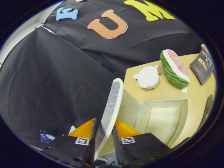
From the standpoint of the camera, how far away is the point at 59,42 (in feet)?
1.762

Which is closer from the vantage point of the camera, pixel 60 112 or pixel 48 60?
pixel 48 60

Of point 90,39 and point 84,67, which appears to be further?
point 84,67

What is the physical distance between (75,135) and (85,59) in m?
0.838

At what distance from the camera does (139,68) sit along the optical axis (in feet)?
2.153

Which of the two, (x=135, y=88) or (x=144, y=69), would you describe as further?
(x=135, y=88)

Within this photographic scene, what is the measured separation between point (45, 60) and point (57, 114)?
26.53 inches

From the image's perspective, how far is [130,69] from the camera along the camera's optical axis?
2.386 feet

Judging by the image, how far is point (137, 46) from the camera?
56.9cm

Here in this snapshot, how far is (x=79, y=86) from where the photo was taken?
0.761 m

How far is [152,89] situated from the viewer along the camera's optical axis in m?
0.461

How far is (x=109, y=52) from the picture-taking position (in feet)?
2.354

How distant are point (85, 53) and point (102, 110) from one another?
0.864m

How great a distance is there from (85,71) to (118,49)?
0.441m

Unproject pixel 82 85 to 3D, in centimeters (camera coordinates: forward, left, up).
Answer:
(78.1, 31.9, -2.4)

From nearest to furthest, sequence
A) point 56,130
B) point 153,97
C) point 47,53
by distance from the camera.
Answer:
point 153,97, point 47,53, point 56,130

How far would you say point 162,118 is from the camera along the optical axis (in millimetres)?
282

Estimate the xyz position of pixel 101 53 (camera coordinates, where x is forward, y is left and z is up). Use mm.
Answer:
(763, 116, 384)

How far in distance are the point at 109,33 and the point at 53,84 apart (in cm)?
76.5

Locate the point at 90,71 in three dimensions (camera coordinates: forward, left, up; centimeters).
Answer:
(82.2, 24.0, 16.4)

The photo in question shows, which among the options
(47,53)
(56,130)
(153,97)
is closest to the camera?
(153,97)

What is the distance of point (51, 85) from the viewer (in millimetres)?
548

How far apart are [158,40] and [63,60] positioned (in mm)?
913
